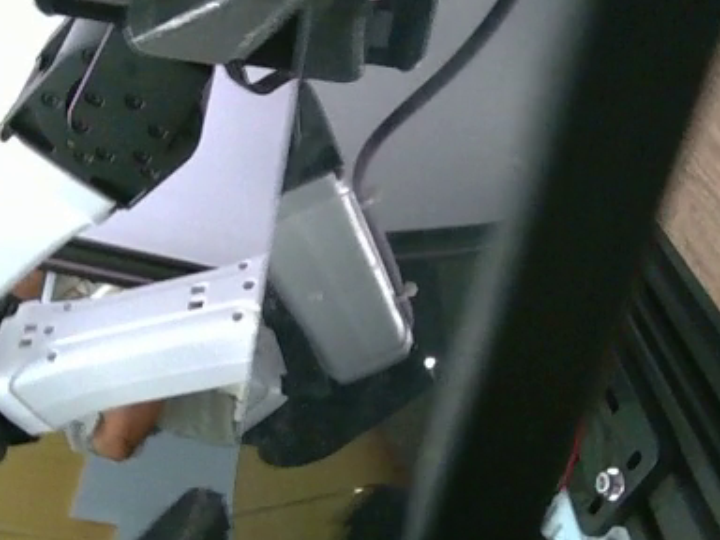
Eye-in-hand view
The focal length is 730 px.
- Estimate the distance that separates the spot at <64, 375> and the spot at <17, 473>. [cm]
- 332.8 centimetres.
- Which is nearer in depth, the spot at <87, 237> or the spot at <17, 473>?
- The spot at <87, 237>.
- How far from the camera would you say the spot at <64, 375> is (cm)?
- 37.6 centimetres.
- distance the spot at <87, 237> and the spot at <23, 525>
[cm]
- 293.3 centimetres.
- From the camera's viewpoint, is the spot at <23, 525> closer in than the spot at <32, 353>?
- No.
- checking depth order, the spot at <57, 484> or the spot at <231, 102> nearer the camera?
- The spot at <231, 102>.
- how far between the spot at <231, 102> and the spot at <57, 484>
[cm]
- 316.3 centimetres.
